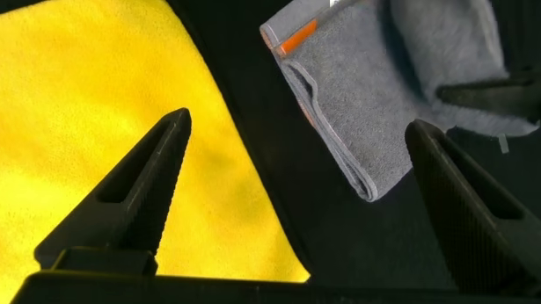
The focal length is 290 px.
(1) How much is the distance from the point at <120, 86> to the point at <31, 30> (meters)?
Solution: My estimate is 0.061 meters.
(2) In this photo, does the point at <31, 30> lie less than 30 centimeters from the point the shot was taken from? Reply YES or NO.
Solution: YES.
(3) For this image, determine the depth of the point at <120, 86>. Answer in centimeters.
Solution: About 20.1 centimeters from the camera.
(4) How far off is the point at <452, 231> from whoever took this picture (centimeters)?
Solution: The camera is 8.8 centimeters from the point at <452, 231>.
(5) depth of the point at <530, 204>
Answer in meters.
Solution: It's roughly 0.368 meters from the lens.
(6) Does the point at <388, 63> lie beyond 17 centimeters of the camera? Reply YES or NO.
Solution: YES.
